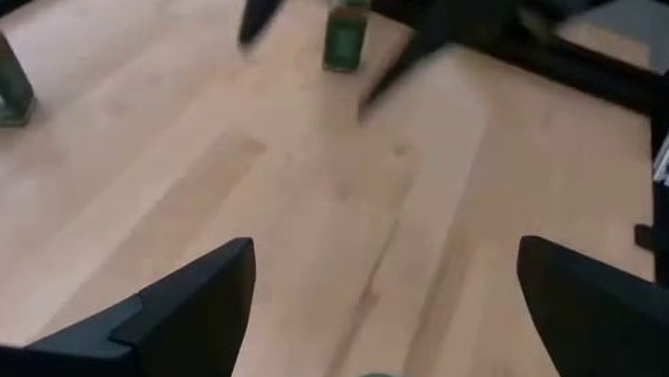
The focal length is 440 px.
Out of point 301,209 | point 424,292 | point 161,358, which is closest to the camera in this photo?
point 161,358

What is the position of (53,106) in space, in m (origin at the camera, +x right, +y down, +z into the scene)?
(-0.270, -0.079, 0.421)

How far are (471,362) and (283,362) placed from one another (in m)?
0.139

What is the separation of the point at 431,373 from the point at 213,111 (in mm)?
312

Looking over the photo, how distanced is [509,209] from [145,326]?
1.323 feet

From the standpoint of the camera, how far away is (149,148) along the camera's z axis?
406 millimetres

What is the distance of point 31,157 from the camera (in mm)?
382

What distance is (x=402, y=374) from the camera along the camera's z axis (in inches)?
12.32

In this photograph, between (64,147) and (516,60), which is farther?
(516,60)

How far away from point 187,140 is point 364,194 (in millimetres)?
175

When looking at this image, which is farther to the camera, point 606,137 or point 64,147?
point 606,137

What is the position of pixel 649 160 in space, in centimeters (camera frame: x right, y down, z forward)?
(35.5, -3.1, 48.5)

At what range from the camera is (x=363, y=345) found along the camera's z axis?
1.057ft

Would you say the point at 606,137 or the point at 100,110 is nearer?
the point at 100,110

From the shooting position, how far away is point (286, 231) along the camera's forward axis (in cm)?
37.1

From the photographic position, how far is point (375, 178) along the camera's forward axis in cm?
41.9

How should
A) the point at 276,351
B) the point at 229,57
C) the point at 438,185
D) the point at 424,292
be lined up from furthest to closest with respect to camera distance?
1. the point at 229,57
2. the point at 438,185
3. the point at 424,292
4. the point at 276,351

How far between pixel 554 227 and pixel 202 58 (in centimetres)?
40.7

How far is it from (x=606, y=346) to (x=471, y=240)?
1.067 ft

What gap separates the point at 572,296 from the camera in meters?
0.083

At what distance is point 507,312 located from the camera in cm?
35.2

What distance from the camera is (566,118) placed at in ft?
1.674

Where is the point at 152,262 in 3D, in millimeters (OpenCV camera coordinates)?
(-140, 57, 339)
